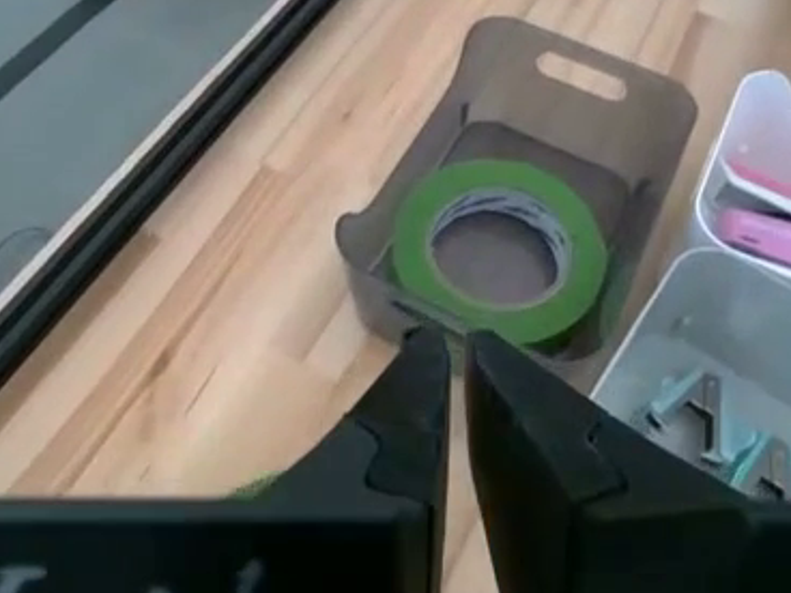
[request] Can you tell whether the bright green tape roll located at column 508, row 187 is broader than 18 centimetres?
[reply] No.
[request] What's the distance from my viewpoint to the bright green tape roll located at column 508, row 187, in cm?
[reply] ~41.4 centimetres.
